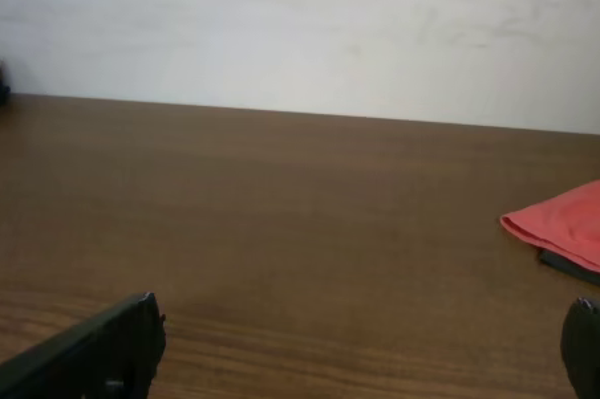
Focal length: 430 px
Compared with the jaws, is the red cloth near 586,224 on the left or the right?
A: left
B: right
B
What's the depth to the red cloth near 586,224?
A: 247 mm
B: 152 mm
C: 400 mm
D: 94 mm
C
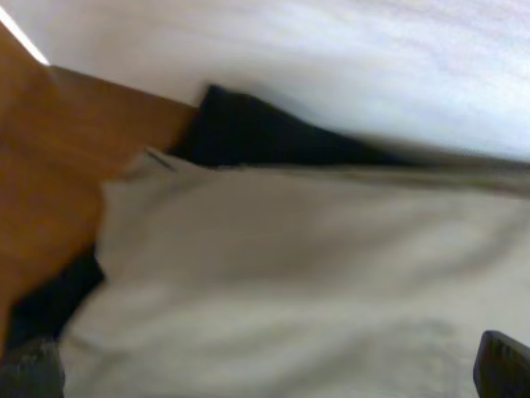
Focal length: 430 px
Compared with the jaws, is the black cloth near 242,132 on the left or the right?
A: right
B: left
B
What's the depth to the black cloth near 242,132?
A: 435 mm
B: 252 mm
B
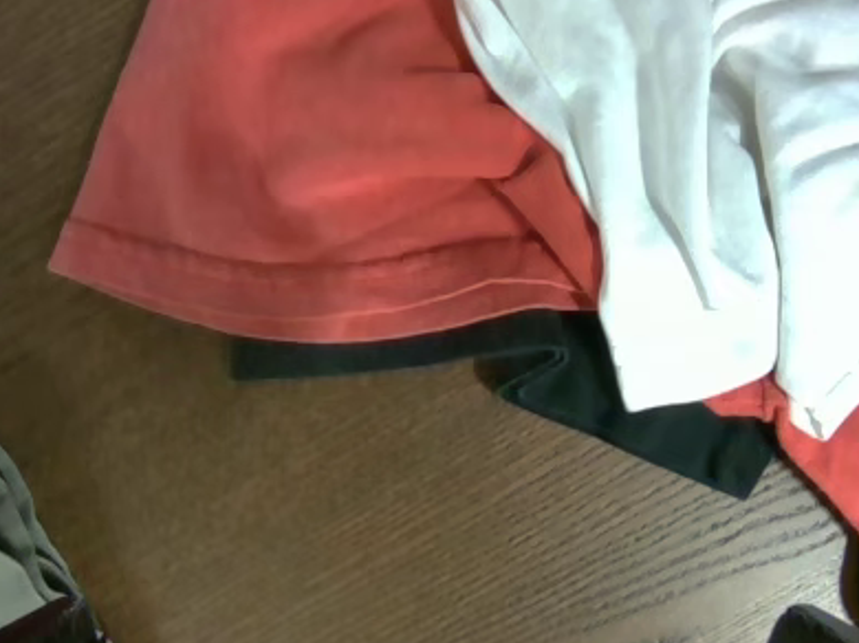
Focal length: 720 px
Compared with the jaws, is the black garment near 538,349 on the left or the right?
A: right
B: left
A
What's the depth to the black garment near 538,349?
A: 1078 mm
B: 337 mm
C: 603 mm
D: 189 mm
D
